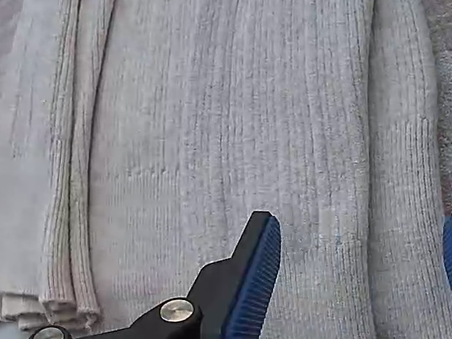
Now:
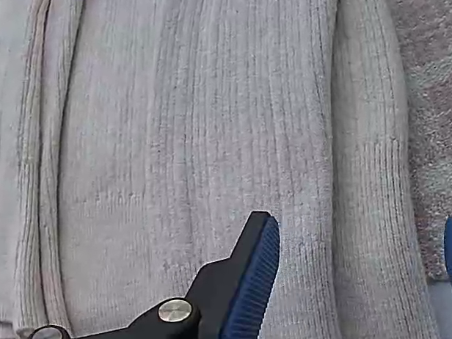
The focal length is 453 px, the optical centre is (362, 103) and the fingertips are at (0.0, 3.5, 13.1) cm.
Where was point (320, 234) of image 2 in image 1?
[356, 233]
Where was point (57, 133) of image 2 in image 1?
[90, 111]
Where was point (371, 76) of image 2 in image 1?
[403, 59]
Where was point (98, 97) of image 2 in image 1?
[132, 76]
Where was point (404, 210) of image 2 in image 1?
[433, 185]
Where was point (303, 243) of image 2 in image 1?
[340, 240]
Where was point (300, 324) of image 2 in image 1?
[336, 320]
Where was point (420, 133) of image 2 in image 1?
[448, 114]
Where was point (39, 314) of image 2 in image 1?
[65, 287]
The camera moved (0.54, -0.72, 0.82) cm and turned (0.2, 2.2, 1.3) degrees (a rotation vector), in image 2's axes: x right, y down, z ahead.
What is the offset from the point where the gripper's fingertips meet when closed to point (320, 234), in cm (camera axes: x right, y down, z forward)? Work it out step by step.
In image 1: (356, 233)
Lens distortion: too large to triangulate
Depth by eye ≈ 14.6 cm
Right of the camera ≈ -1.4 cm
Down from the camera ≈ 4.4 cm
Offset = (right, down, depth) − fingertips = (-1.4, 4.4, 14.6) − (0.0, 3.5, 13.1) = (-1.4, 0.9, 1.5) cm
Would closing now pinch that exact spot? maybe
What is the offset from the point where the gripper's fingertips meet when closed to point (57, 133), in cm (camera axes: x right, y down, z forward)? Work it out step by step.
In image 1: (90, 111)
Lens distortion: too large to triangulate
Depth by eye ≈ 18.7 cm
Right of the camera ≈ -15.1 cm
Down from the camera ≈ 1.5 cm
Offset = (right, down, depth) − fingertips = (-15.1, 1.5, 18.7) − (0.0, 3.5, 13.1) = (-15.1, -2.0, 5.6) cm
Would closing now pinch that exact spot? no
